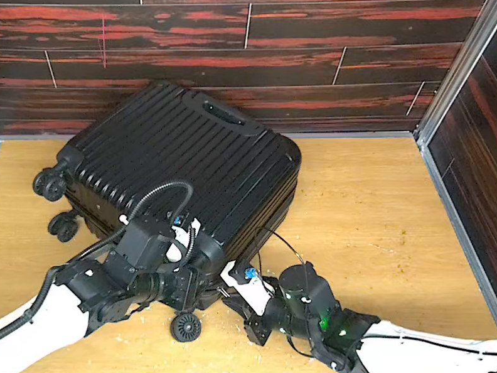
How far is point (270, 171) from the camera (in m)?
0.86
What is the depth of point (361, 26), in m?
0.99
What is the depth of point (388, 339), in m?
0.60
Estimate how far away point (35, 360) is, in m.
0.51
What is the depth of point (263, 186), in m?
0.85
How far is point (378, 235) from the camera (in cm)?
104.0
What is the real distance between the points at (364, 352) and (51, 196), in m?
0.60
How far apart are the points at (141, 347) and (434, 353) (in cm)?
52.6
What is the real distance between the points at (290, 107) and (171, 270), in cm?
63.4
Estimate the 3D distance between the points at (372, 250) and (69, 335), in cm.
73.2
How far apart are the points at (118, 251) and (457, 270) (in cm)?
77.2
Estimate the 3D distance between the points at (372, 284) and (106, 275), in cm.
61.9
